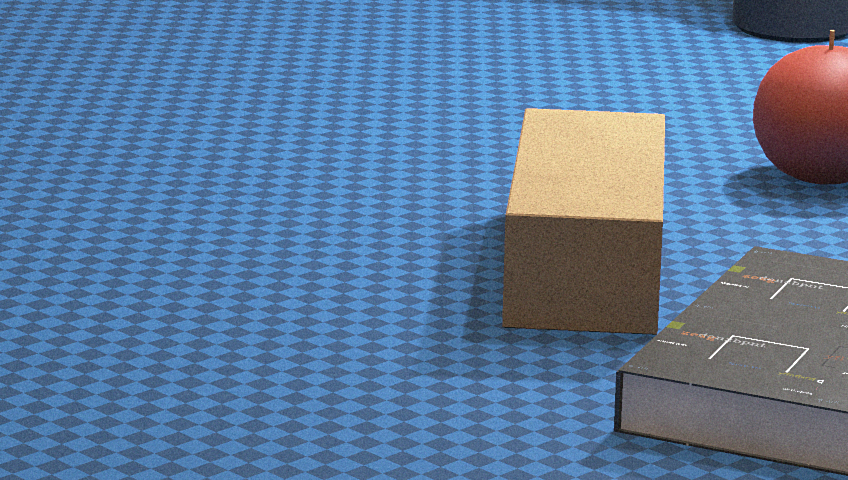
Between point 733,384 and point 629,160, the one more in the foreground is point 733,384.
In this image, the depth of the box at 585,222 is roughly 130 cm.
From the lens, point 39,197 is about 148 cm away.
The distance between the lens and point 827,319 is 125 cm.
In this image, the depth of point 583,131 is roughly 142 cm.
